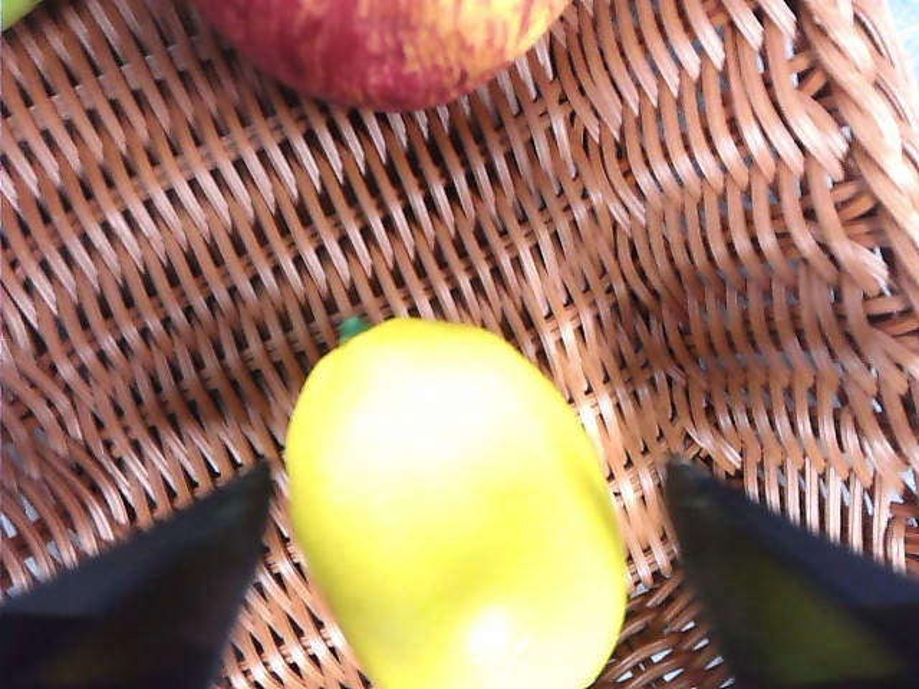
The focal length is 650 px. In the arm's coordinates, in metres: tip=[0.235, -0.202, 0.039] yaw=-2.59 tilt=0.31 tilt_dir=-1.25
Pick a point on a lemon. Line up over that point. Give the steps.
Lemon: pixel (451, 508)
Where the gripper would land: (469, 477)
Offset right in the picture ~ -0.005 m
Offset up in the picture ~ 0.005 m (measured in the arm's xy plane; from this camera angle, the point appears below the landing spot)
Picture right, in the arm's axes = (cos(yaw), sin(yaw)) = (cos(-2.59), sin(-2.59)) = (-0.852, -0.524)
Picture up, in the arm's axes = (-sin(yaw), cos(yaw)) = (0.524, -0.852)
Move = offset right * picture right + offset up * picture up = -0.005 * (-0.852, -0.524) + 0.005 * (0.524, -0.852) = (0.007, -0.002) m
New position = tip + move = (0.235, -0.202) + (0.007, -0.002) = (0.242, -0.204) m
Distance to move = sqrt(0.007**2 + (-0.002)**2) = 0.007 m
Already lined up (within 0.02 m)? 0.007 < 0.02, so yes
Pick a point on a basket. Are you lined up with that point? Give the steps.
Basket: pixel (671, 204)
Where the gripper would land: (469, 477)
Offset right in the picture ~ 0.045 m
Offset up in the picture ~ 0.057 m
Picture right, in the arm's axes = (cos(yaw), sin(yaw)) = (cos(-2.59), sin(-2.59)) = (-0.852, -0.524)
Picture up, in the arm's axes = (-sin(yaw), cos(yaw)) = (0.524, -0.852)
Move = offset right * picture right + offset up * picture up = 0.045 * (-0.852, -0.524) + 0.057 * (0.524, -0.852) = (-0.008, -0.072) m
New position = tip + move = (0.235, -0.202) + (-0.008, -0.072) = (0.227, -0.274) m
Distance to move = sqrt((-0.008)**2 + (-0.072)**2) = 0.072 m
Lined up (within 0.02 m)? 0.072 >= 0.02, so no
